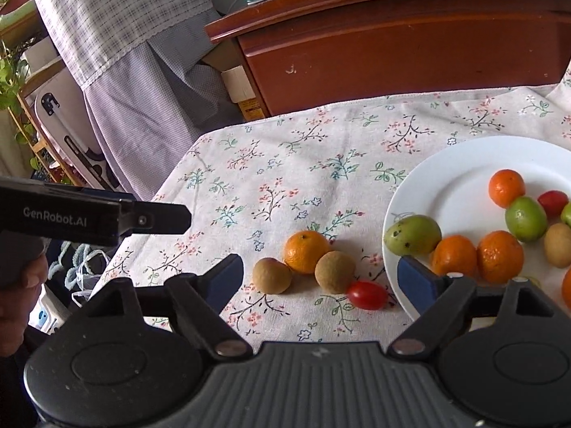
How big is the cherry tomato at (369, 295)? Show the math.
True size ≈ 2.8 cm
Opposite edges: (346, 291), (389, 299)
Apparent size = √((389 − 346)² + (299 − 291)²) = 44 px
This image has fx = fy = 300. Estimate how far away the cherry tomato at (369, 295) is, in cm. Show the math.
Distance = focal length × true size / apparent size = 300 × 2.8 / 44 = 19.1 cm
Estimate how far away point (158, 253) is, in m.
0.29
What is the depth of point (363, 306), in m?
0.18
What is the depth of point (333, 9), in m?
0.29
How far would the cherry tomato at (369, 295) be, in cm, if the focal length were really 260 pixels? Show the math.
Distance = focal length × true size / apparent size = 260 × 2.8 / 44 = 16.5 cm
